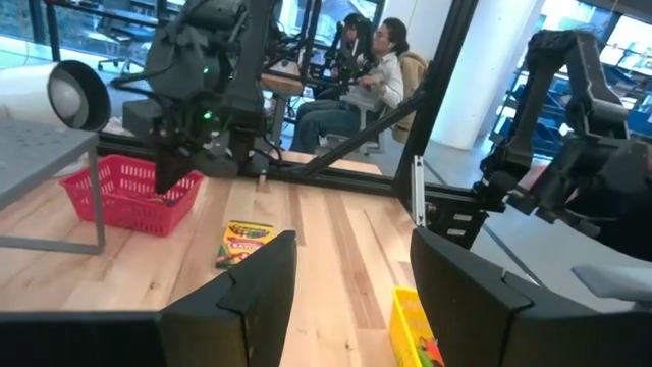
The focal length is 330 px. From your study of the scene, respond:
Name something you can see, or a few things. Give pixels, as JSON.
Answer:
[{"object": "seated person", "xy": [382, 70]}]

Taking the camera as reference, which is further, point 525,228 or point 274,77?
point 525,228

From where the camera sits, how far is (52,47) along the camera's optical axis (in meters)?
3.561

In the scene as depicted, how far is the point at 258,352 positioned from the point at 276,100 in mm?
2139

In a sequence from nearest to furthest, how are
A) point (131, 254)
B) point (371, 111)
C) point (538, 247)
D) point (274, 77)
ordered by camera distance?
point (131, 254) < point (274, 77) < point (371, 111) < point (538, 247)

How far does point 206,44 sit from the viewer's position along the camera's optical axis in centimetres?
37.5

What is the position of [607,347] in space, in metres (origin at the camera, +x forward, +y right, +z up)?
(0.041, 0.035, -0.020)

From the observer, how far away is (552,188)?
529mm

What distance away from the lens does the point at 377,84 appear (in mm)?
2159

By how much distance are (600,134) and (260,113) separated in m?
0.555

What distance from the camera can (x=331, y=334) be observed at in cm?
37.4

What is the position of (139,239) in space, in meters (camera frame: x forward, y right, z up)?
(0.444, -0.256, -0.071)

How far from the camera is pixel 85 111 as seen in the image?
527 mm

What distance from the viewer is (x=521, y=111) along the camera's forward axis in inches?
27.33

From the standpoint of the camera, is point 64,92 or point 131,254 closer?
point 131,254

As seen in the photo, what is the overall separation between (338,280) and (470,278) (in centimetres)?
40.4

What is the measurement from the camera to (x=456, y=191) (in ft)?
2.683

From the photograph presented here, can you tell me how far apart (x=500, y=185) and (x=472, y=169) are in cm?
333.0
